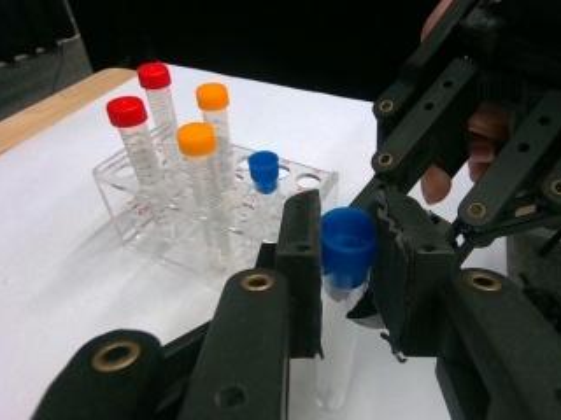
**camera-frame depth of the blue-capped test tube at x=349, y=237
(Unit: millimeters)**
97 mm

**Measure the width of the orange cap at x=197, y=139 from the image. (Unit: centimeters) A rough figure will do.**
2 cm

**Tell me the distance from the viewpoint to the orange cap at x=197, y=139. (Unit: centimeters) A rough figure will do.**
21 cm

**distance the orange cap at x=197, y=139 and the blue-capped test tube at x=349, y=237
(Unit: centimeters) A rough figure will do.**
14 cm

